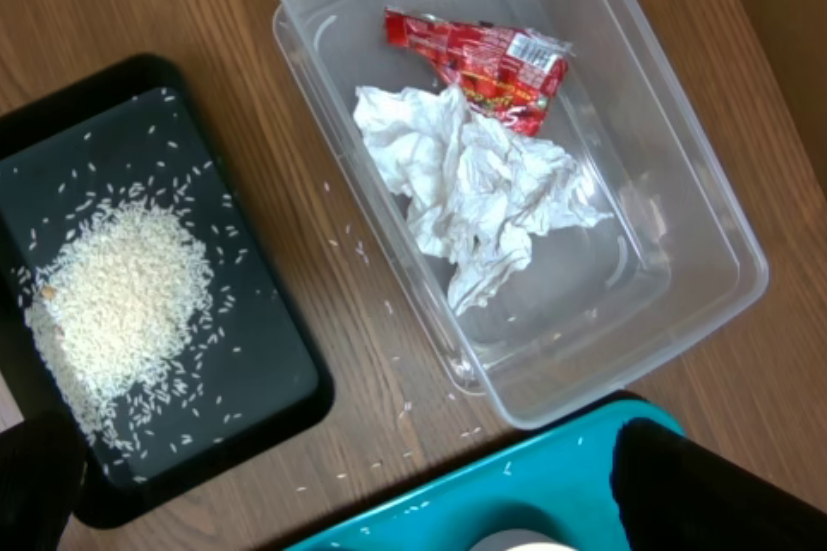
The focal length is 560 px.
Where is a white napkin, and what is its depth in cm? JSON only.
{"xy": [491, 181], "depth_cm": 38.3}
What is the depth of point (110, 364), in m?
0.391
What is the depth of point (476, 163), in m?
0.378
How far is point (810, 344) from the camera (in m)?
0.445
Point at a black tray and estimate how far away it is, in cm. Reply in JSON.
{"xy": [11, 162], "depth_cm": 39.1}
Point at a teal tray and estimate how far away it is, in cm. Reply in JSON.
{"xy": [537, 488], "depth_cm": 41.7}
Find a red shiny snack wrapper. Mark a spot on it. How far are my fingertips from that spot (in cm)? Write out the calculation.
Where the fingertips would meet: pixel (345, 441), depth ≈ 9.5 cm
Red shiny snack wrapper: pixel (507, 64), depth ≈ 38.7 cm
Ahead = object depth − fingertip depth = 38.7 − 9.5 = 29.2 cm
Right of the fingertips ≈ 11.0 cm
Down from the fingertips ≈ -15.9 cm
Distance = √(ahead² + right² + down²) = √(29.2² + 11.0² + (-15.9)²) = 35.0 cm
